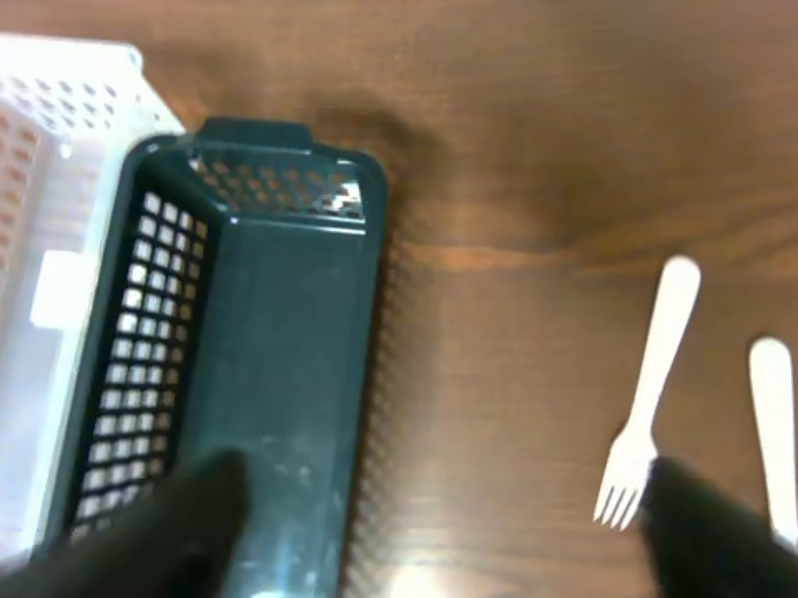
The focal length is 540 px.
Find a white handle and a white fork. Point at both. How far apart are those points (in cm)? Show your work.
White handle: pixel (682, 276), depth ~ 32.0 cm
White fork: pixel (634, 450), depth ~ 30.5 cm
Offset in the image plane ~ 10.5 cm
Depth offset = 32.0 - 30.5 = 1.5 cm
Distance = sqrt(offset in the image plane**2 + depth offset**2) = sqrt(10.5**2 + 1.5**2) = 10.6 cm
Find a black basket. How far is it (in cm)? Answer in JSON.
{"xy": [223, 357], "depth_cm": 31.7}
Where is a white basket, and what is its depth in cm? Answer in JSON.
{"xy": [39, 107], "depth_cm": 30.2}
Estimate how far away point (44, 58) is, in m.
0.258
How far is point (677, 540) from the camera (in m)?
0.082
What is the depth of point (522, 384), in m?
0.314
